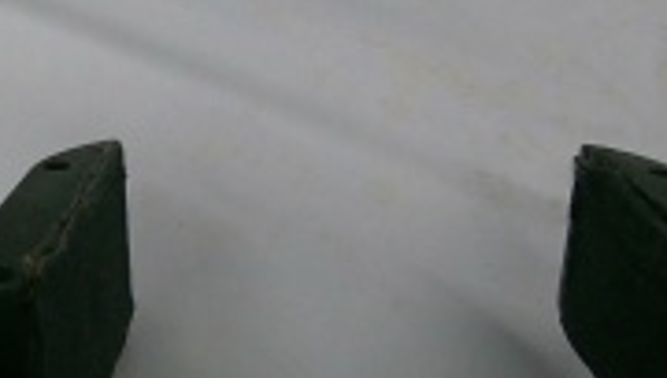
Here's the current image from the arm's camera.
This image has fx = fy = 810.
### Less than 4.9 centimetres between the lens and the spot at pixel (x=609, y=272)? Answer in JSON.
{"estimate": false}

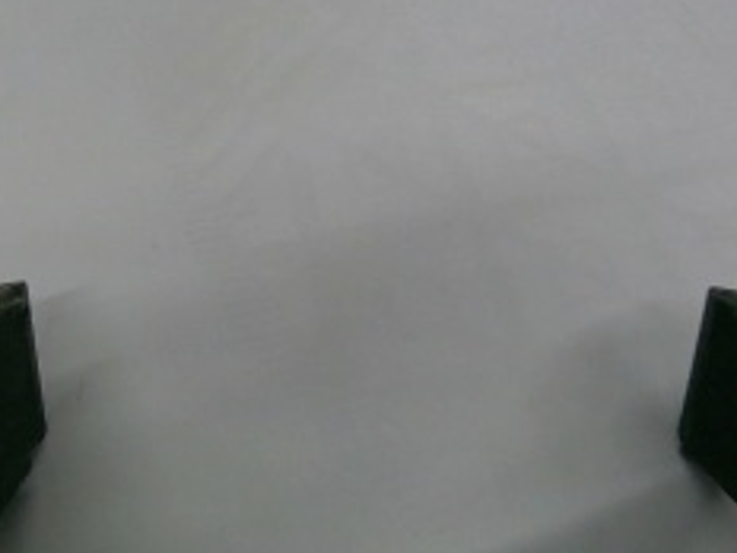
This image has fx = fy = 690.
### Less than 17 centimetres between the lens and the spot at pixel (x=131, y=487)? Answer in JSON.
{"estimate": true}

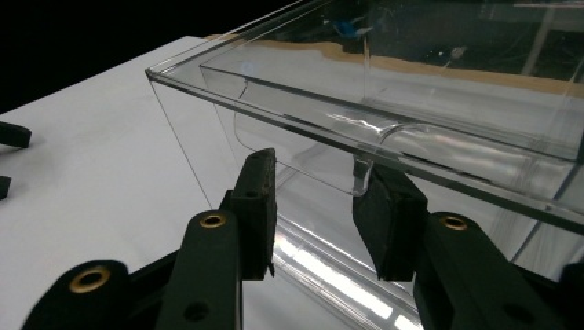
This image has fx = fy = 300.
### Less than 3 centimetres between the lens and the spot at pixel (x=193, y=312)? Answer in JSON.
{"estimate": false}

